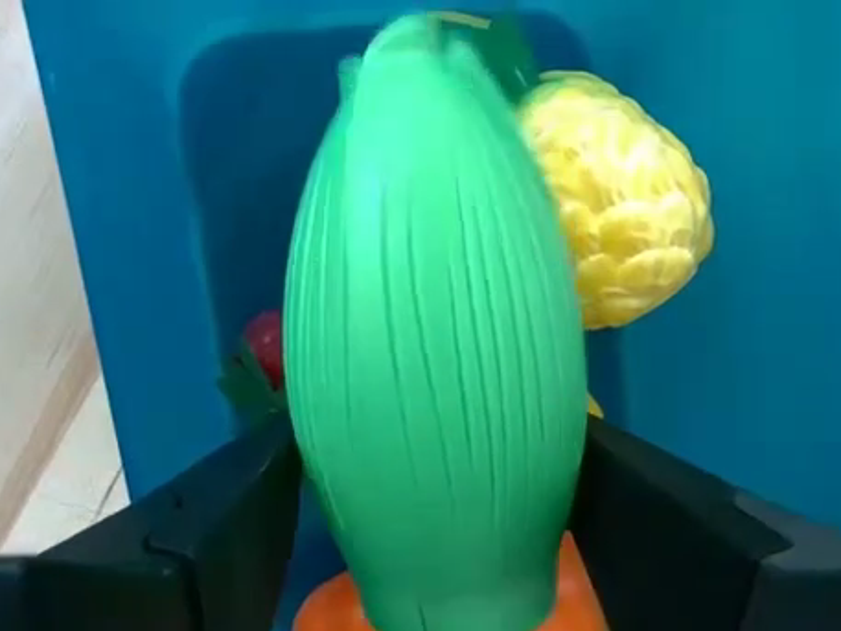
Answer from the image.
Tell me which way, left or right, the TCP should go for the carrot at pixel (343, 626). Left
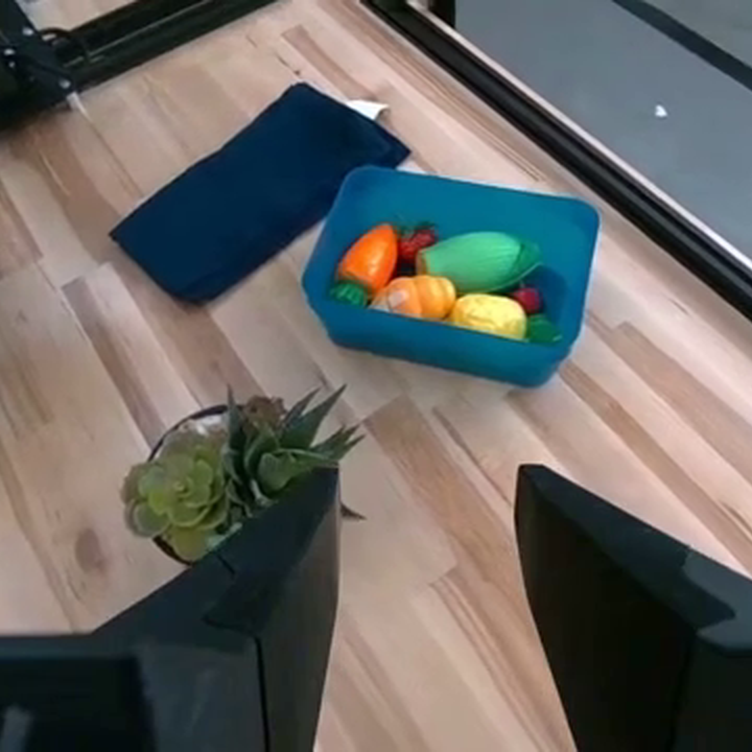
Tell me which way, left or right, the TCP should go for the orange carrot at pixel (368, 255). Left
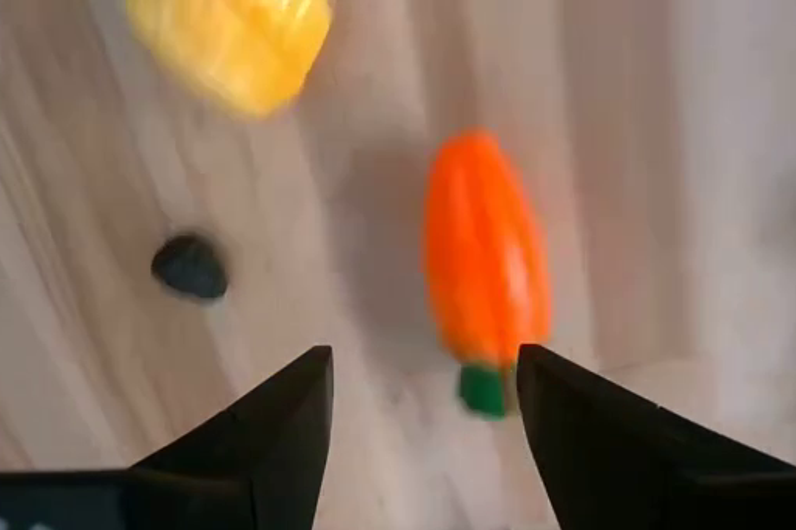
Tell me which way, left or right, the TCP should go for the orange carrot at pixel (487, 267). Right
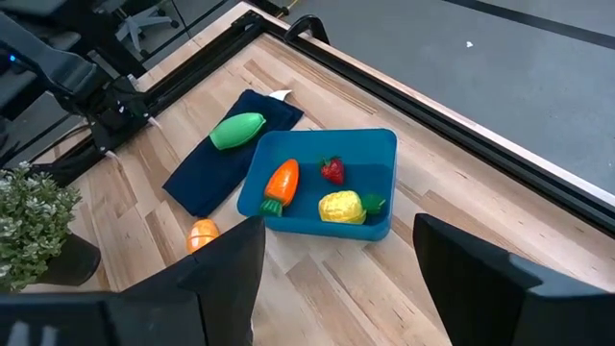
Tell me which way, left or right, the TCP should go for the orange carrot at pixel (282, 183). Left
